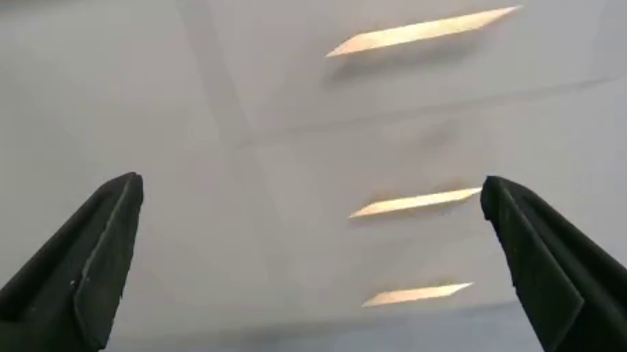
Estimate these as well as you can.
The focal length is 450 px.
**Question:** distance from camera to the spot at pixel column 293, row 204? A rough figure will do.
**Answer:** ~0.50 meters

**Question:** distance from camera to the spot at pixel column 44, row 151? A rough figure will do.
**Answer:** ~0.43 meters

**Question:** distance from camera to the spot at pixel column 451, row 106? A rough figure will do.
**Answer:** ~0.43 meters

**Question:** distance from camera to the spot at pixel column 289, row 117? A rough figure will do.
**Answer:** ~0.43 meters

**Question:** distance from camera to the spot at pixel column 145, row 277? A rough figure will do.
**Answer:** ~0.56 meters

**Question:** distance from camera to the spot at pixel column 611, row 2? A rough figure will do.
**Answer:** ~0.38 meters

